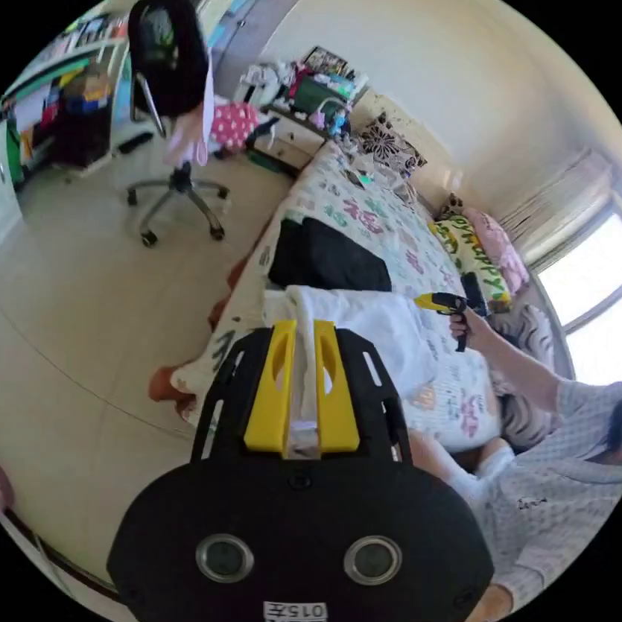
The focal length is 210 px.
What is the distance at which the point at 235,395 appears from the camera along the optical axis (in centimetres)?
7.3

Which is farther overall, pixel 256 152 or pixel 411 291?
pixel 256 152

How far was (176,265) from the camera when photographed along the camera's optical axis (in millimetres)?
777

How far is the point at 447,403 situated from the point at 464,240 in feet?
5.545

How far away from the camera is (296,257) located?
0.385 m

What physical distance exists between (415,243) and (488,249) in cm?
105.4

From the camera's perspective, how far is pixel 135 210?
2.430 ft

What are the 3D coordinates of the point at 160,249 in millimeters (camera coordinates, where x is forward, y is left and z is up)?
(762, 664, 276)

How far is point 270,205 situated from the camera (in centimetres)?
128.2

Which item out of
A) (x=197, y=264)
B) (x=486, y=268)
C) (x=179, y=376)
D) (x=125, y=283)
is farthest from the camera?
(x=486, y=268)

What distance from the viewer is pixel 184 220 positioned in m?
0.889

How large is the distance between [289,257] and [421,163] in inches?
85.17

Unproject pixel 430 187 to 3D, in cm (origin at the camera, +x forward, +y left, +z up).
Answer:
(188.0, -132.8, 137.7)

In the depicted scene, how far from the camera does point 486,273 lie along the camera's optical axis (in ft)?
4.434

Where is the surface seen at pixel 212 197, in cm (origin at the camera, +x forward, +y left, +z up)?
(105.6, 57.7, 67.4)

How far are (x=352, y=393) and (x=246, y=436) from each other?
0.139ft

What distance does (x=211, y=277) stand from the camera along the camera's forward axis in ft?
2.748

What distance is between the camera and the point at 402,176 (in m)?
1.642

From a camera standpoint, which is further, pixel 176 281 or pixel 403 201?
pixel 403 201

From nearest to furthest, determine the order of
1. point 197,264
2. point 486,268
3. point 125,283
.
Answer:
point 125,283
point 197,264
point 486,268

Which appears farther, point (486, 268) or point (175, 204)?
point (486, 268)

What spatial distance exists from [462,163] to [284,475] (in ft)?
9.403

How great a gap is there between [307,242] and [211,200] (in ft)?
3.292
